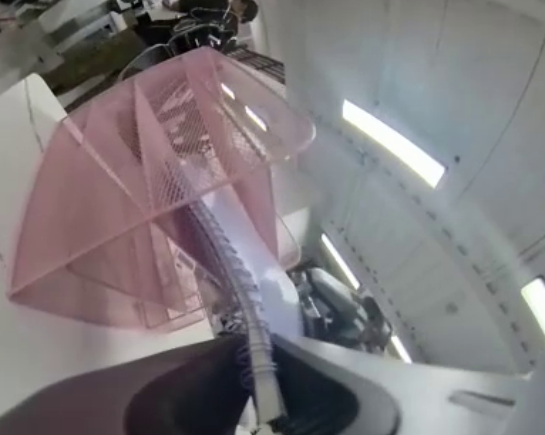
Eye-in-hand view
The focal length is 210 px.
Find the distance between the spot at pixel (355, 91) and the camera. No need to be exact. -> The camera is separated from the spot at pixel (355, 91) by 2.3 meters.
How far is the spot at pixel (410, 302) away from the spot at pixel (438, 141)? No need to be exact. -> distance from the spot at pixel (410, 302) to the spot at pixel (438, 141) is roughly 2.4 meters
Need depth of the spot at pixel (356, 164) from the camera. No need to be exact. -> Relative to the camera, the spot at pixel (356, 164) sits at a depth of 2.6 meters.
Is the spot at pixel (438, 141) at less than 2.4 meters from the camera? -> Yep
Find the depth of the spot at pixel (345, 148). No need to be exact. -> The spot at pixel (345, 148) lies at roughly 2.8 meters from the camera.
